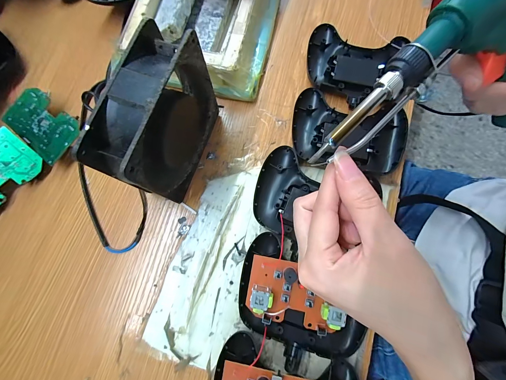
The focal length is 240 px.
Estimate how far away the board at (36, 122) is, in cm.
27.3
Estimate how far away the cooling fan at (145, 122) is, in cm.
22.1
